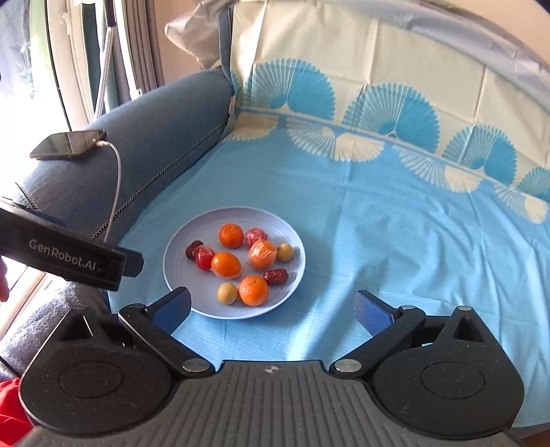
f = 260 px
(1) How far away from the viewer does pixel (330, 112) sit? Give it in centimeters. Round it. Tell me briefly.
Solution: In camera coordinates, pixel (330, 112) has a depth of 64cm.
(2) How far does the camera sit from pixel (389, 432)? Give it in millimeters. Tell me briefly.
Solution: The z-distance from the camera to pixel (389, 432) is 34mm.
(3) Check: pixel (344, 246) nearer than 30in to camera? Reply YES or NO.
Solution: YES.
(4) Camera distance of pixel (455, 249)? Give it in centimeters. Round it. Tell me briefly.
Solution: Pixel (455, 249) sits 39cm from the camera.
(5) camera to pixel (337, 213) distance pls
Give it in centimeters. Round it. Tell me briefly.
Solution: The estimated depth of pixel (337, 213) from the camera is 45cm.
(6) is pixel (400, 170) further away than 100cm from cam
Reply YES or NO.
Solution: NO.
